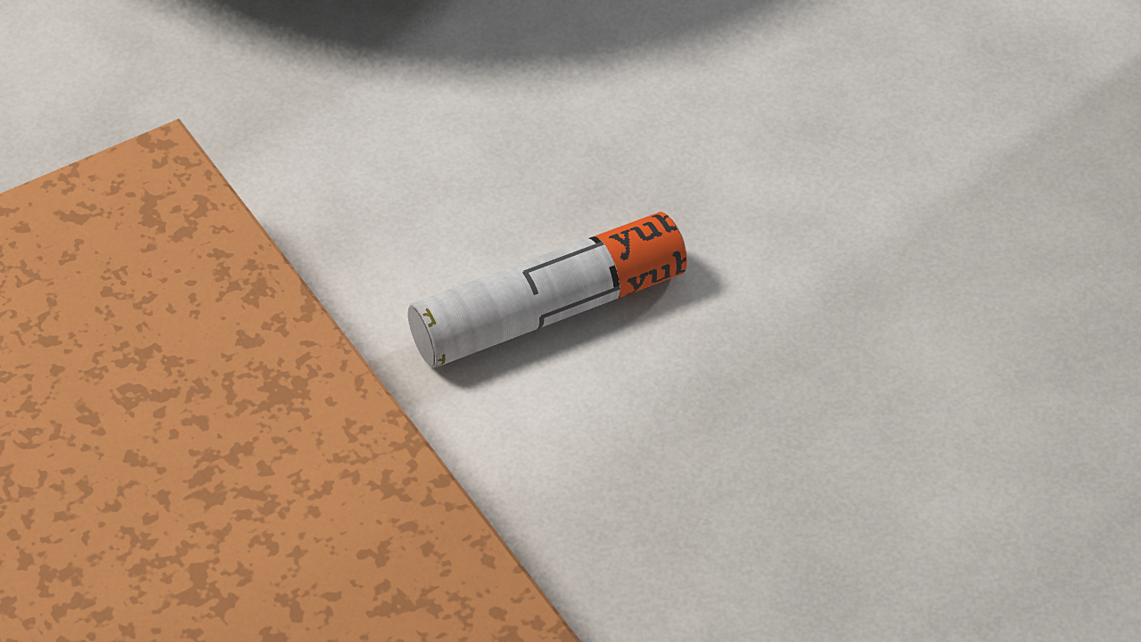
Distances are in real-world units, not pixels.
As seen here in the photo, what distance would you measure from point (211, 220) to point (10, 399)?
43mm

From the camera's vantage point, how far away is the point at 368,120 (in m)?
0.436

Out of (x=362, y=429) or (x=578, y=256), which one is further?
(x=578, y=256)

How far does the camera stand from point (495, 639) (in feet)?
1.125

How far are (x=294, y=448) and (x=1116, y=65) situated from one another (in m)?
0.168

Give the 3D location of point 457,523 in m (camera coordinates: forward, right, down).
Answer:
(0.355, -0.015, 0.028)

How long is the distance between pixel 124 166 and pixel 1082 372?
0.496 ft

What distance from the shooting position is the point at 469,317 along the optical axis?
0.395 metres

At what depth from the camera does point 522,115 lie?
0.437m

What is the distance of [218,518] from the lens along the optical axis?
0.355 metres

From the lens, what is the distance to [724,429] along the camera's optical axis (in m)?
0.394

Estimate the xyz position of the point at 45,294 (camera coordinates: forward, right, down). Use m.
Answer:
(0.382, -0.077, -0.004)

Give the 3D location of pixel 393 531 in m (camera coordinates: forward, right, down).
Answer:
(0.354, -0.024, 0.029)

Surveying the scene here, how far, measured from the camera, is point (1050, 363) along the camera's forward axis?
403mm

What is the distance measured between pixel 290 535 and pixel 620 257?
78mm

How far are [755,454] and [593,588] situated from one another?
0.114 ft

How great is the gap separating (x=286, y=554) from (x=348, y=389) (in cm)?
3.0

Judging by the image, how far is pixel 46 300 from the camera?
1.250 ft

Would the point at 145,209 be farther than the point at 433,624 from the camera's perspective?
Yes

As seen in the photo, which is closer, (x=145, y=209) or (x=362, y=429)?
(x=362, y=429)

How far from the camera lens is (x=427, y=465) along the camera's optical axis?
0.362 metres
